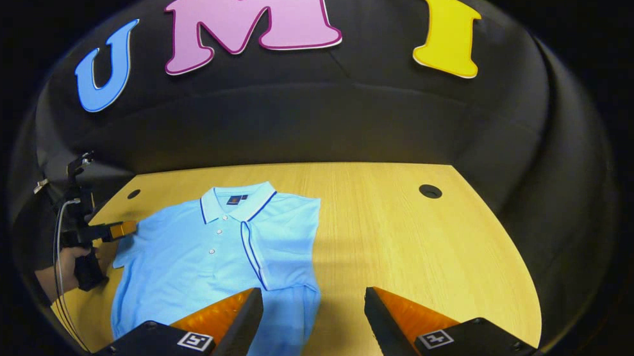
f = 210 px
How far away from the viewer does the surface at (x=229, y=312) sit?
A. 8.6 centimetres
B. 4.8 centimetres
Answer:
A
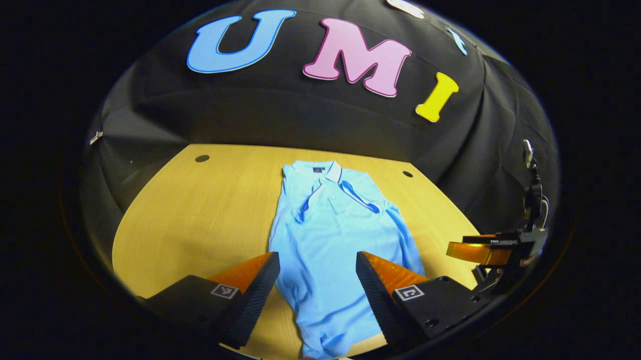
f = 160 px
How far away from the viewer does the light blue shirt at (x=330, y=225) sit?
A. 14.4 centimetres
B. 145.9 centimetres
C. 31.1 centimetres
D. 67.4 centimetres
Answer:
C
